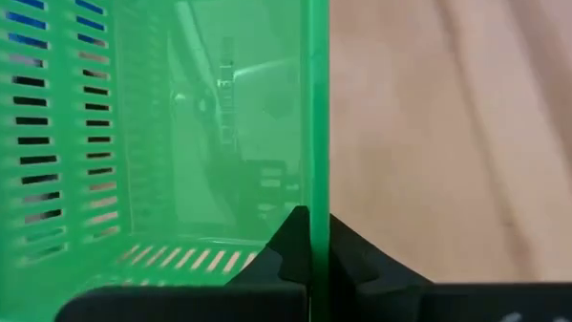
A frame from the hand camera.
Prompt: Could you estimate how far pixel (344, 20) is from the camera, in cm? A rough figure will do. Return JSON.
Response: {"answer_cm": 30}

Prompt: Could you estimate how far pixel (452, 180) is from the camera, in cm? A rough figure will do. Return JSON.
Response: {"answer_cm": 24}

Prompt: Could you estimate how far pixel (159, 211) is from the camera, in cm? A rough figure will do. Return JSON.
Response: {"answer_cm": 21}

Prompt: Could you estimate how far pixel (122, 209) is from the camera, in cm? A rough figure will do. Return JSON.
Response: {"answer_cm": 20}

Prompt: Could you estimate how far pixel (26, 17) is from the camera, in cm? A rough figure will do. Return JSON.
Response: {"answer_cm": 16}

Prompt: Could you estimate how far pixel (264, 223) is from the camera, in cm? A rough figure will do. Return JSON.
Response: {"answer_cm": 19}

